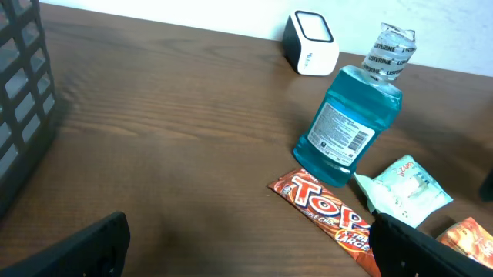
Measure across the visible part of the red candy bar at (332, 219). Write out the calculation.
Real size ≈ 3.6 cm
Edges: (323, 231), (345, 205)
Size in pixels = √((345 - 323)² + (231 - 205)²) = 34 px
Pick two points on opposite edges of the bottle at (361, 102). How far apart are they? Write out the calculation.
Real size ≈ 6.7 cm
Edges: (332, 84), (392, 121)
Size in pixels = √((392 - 332)² + (121 - 84)²) = 70 px
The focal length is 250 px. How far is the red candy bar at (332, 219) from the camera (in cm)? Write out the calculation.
Distance from the camera = focal length × real size / size in pixels = 250 × 3.6 / 34 = 26.5 cm
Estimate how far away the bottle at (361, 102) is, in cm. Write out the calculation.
Distance from the camera = focal length × real size / size in pixels = 250 × 6.7 / 70 = 23.9 cm
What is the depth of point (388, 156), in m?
0.377
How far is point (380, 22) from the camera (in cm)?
61.0
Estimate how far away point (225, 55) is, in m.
0.489
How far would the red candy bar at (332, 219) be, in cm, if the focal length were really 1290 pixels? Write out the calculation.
Distance from the camera = focal length × real size / size in pixels = 1290 × 3.6 / 34 = 136.6 cm
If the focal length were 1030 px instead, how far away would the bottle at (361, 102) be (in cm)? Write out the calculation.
Distance from the camera = focal length × real size / size in pixels = 1030 × 6.7 / 70 = 98.6 cm
